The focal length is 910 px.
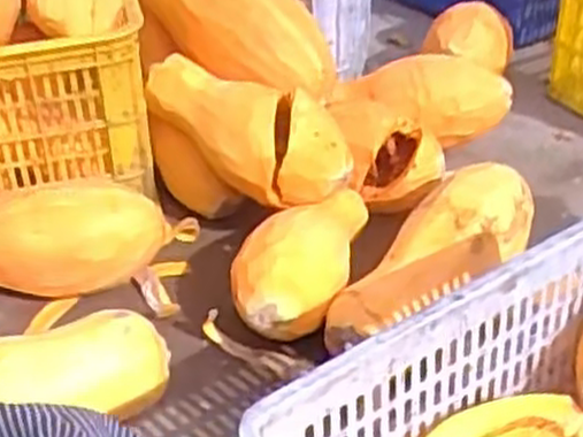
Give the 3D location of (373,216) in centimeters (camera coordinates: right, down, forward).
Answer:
(11.1, -0.2, 126.7)

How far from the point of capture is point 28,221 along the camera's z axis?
1075 millimetres

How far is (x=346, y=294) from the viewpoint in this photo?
1.011m

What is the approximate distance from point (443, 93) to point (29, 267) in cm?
64.4

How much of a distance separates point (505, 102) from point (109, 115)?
1.902ft

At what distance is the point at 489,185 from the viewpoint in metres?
1.100

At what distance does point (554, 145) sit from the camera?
146.0 centimetres

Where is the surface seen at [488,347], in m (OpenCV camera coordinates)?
(0.165, 0.109, 0.774)

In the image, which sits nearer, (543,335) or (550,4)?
(543,335)

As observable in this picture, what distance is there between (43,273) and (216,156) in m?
0.262

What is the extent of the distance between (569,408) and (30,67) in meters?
0.712

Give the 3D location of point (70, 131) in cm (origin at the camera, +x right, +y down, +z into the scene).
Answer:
(-28.3, -11.1, 115.5)

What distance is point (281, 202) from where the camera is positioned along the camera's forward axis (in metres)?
1.142

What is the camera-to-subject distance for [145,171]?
1.233 m

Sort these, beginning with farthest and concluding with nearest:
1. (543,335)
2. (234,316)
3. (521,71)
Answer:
(521,71), (234,316), (543,335)

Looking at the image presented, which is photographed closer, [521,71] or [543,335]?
[543,335]

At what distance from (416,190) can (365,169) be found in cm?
7.5

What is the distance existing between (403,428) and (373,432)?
0.035m

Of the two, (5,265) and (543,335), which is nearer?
(543,335)

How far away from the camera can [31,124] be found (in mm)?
1158

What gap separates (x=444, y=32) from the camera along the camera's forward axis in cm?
156.3

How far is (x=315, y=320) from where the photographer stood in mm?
1008

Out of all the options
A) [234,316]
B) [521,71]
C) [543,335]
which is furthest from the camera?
[521,71]
